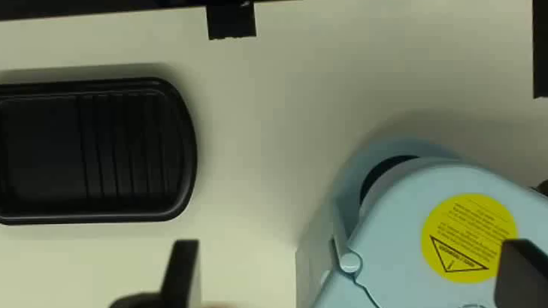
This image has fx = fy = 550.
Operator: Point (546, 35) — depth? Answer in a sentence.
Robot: Point (546, 35) has a depth from the camera of 57.6 cm.
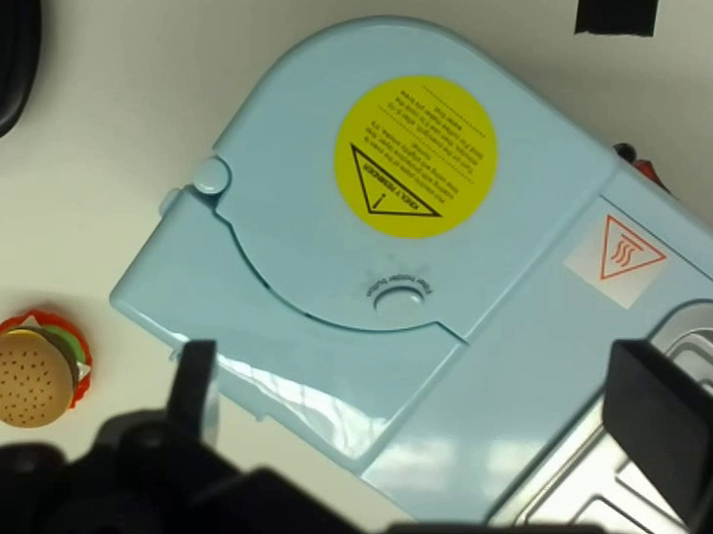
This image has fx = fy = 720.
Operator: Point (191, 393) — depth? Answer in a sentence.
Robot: Point (191, 393) has a depth from the camera of 12.9 cm.
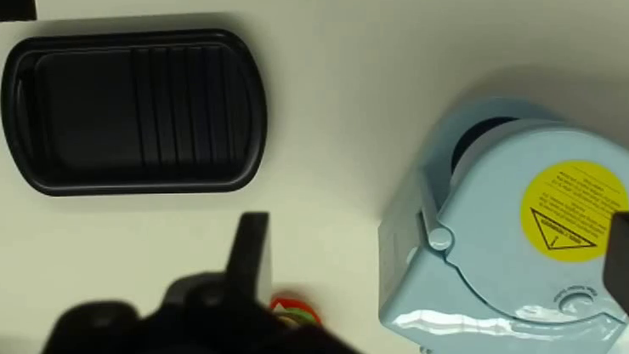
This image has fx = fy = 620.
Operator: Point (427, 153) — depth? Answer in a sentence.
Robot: Point (427, 153) has a depth from the camera of 58.4 cm.
